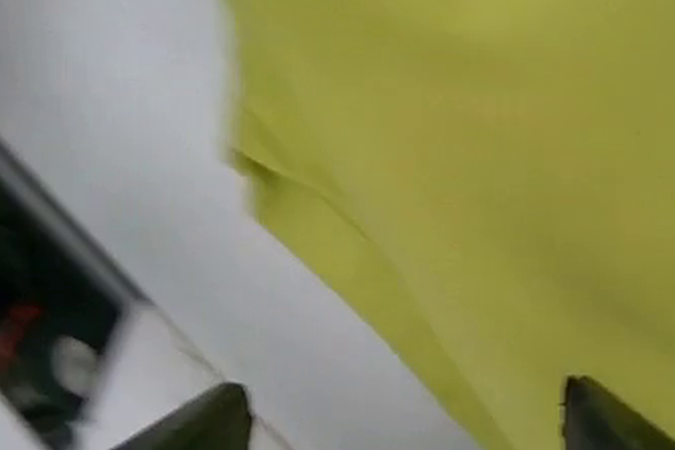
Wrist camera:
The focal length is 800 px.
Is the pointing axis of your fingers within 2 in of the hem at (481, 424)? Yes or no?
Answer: no
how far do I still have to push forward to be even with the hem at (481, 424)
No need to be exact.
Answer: 3 in
